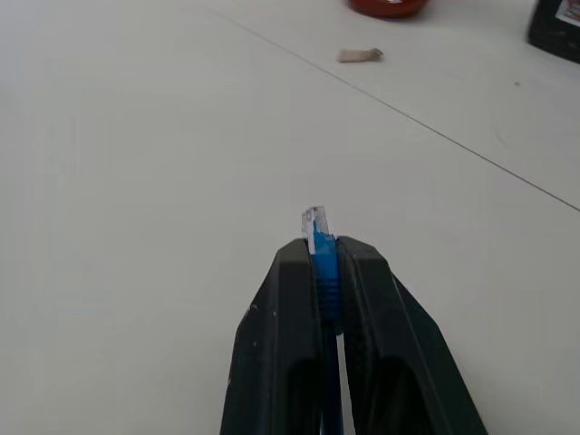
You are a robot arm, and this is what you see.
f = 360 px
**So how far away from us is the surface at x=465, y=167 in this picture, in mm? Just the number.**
192

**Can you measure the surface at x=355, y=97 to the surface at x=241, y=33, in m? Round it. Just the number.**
0.11

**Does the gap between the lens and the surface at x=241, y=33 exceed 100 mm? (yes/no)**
yes

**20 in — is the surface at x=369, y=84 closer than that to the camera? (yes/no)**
yes

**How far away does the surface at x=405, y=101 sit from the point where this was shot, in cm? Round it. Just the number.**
23

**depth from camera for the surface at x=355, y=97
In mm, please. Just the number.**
228

